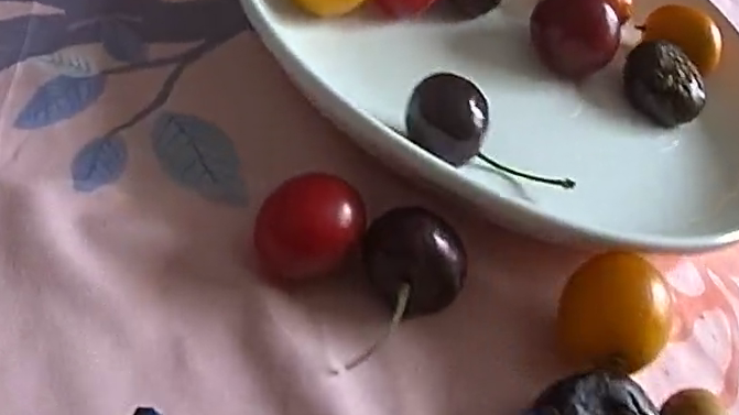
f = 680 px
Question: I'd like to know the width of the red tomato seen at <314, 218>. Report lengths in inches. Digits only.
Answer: 1.2

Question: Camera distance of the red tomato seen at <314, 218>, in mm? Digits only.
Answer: 179

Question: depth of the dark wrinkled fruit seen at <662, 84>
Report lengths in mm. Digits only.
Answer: 257

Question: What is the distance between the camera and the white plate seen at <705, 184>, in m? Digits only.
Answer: 0.251

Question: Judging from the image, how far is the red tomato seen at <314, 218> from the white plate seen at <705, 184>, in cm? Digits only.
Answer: 17.4

